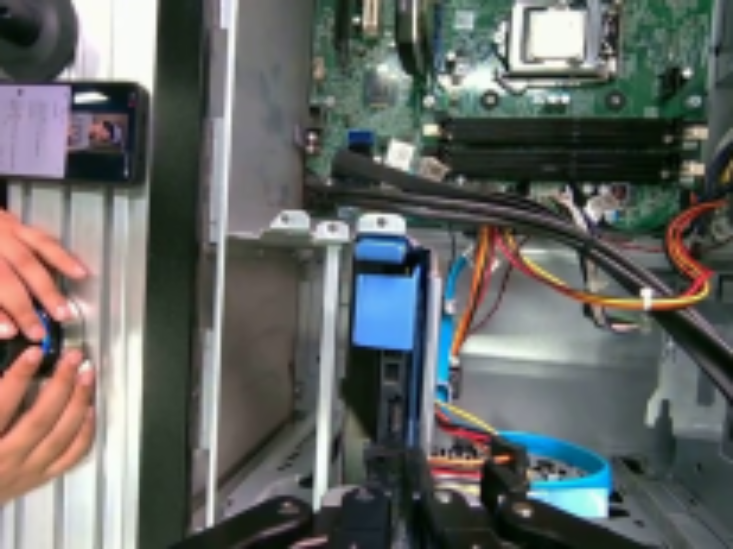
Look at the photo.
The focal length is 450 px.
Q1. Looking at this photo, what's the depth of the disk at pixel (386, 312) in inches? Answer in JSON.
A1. {"estimate_in": 6.5}

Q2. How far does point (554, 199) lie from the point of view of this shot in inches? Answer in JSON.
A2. {"estimate_in": 10.3}

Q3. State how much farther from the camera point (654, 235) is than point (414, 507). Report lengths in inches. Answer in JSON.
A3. {"estimate_in": 6.7}

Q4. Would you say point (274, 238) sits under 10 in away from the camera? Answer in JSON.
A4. {"estimate": true}

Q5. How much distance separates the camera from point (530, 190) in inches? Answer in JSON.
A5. {"estimate_in": 11.2}

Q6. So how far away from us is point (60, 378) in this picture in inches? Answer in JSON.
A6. {"estimate_in": 13.6}

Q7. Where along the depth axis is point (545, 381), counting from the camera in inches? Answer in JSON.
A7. {"estimate_in": 12.1}

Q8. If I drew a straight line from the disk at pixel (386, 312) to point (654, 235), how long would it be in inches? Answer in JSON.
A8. {"estimate_in": 8.4}

